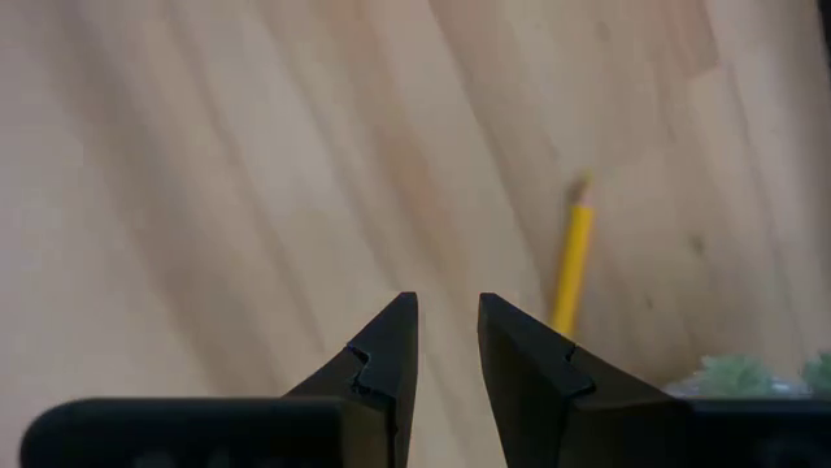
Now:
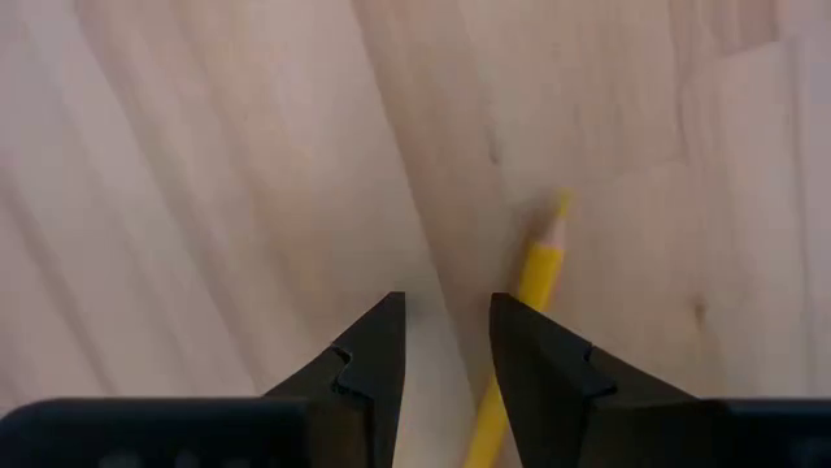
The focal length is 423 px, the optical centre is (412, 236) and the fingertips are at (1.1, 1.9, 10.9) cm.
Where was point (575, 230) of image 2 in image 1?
[603, 197]
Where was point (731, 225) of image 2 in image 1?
[711, 189]
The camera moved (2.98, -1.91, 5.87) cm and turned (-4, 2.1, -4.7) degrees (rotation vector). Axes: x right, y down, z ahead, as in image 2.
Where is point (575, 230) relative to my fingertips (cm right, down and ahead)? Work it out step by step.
Match in image 1: (603, 197)
Lens distortion: small
Without the rotation = (603, 197) rotated by (4, -2.1, 4.7) degrees = (590, 183)
Shift in y = 183 − 230 = -47 px
Pixels from centre = 183 − 236 = -53 px
Depth = (focal length × move down − pixels from centre × move ahead) / shift = (423 × (-1.91) − (-53) × 5.87) / (-47) = (-807.93 − (-311.11)) / (-47) = -496.82 / (-47) = 10.6 cm
Right of the camera = (x − centre x) × depth / focal length = (575 − 412) × 10.6 / 423 = 4.1 cm
Down from the camera = (y − centre y) × depth / focal length = (230 − 236) × 10.6 / 423 = -0.2 cm
From the fingertips = (right, down, depth) − fingertips = (4.1, -0.2, 10.6) − (1.1, 1.9, 10.9) = (3.0, -2.1, -0.3) cm
Is that point where the fingertips would close? no
